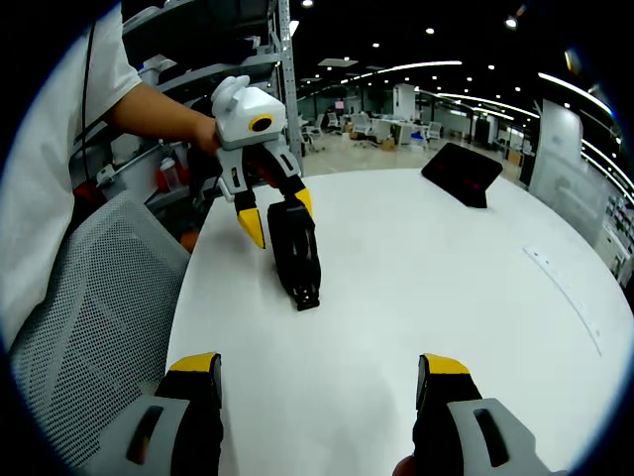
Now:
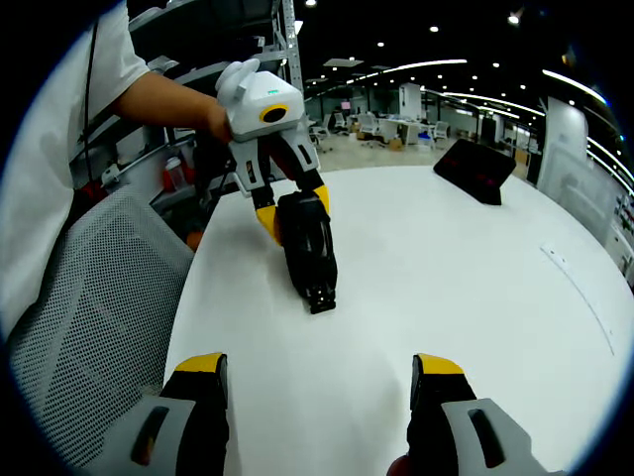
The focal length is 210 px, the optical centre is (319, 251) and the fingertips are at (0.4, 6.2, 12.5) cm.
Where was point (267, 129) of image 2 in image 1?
[254, 138]
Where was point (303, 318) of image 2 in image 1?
[290, 315]
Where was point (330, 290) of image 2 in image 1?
[314, 290]
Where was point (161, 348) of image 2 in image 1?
[162, 344]
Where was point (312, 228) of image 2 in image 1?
[298, 234]
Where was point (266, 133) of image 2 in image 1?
[252, 143]
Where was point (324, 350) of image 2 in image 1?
[310, 345]
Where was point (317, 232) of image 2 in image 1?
[302, 238]
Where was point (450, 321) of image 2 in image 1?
[432, 322]
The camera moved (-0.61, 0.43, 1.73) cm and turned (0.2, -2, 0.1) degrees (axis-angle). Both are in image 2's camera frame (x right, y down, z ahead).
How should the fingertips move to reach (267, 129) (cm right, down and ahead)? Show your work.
Same point in image 1: (254, 138)
Lens distortion: too large to triangulate
Depth ≈ 18.6 cm
Right of the camera ≈ -5.4 cm
Down from the camera ≈ -12.6 cm
Offset = (right, down, depth) - fingertips = (-5.4, -12.6, 18.6) - (0.4, 6.2, 12.5) = (-5.8, -18.8, 6.1) cm
Between the fingers? no
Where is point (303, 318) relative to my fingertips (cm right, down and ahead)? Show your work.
Same point in image 1: (290, 315)
Lens distortion: small
Without the rotation = (290, 315) rotated by (-0.2, 2, -0.1) degrees = (298, 316)
Parallax in x = 298 - 303 = -5 px, too small to triangulate
Depth ≈ 18.7 cm
Right of the camera ≈ -1.5 cm
Down from the camera ≈ 6.2 cm
Offset = (right, down, depth) - fingertips = (-1.5, 6.2, 18.7) - (0.4, 6.2, 12.5) = (-1.9, 0.0, 6.2) cm
Between the fingers? no
